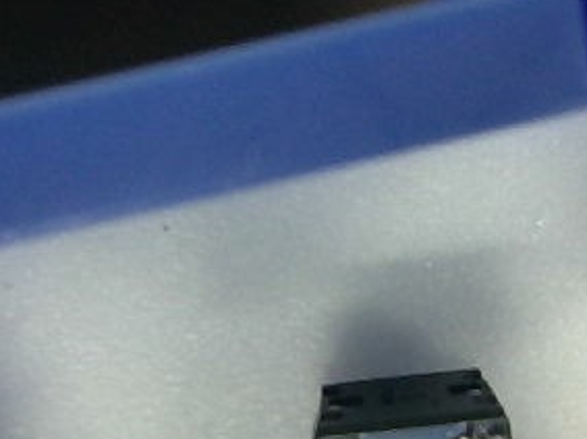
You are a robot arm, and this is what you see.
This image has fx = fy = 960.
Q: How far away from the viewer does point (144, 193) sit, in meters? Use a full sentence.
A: From the lens, point (144, 193) is about 0.083 m away.
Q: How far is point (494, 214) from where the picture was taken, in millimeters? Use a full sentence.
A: Measured from the camera, point (494, 214) is 202 mm away.
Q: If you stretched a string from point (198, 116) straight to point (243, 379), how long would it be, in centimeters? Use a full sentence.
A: Point (198, 116) and point (243, 379) are 13.1 cm apart.
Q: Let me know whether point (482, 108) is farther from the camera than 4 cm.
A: yes
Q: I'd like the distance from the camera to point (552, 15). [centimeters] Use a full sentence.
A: Point (552, 15) is at a depth of 7.9 cm.
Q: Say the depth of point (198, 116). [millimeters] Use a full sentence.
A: The range from the camera to point (198, 116) is 82 mm.
